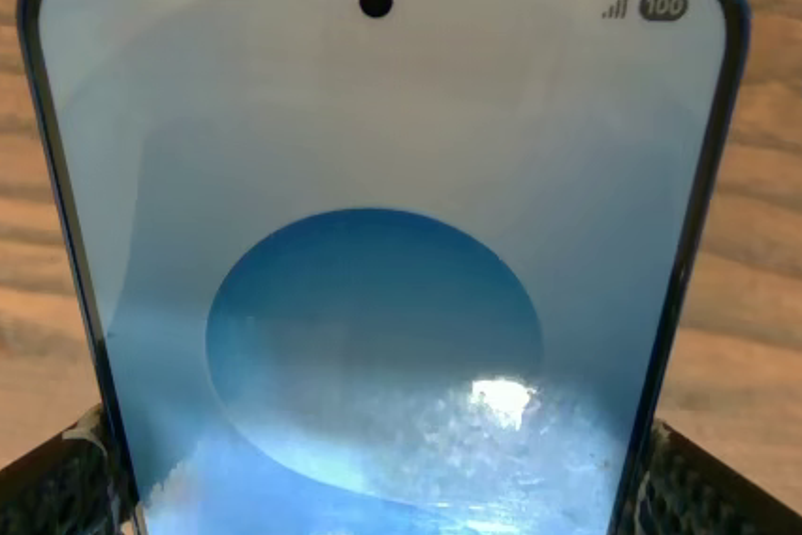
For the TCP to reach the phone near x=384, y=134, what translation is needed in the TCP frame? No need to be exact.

Move the gripper 0 cm to the right, 5 cm up and 0 cm back.

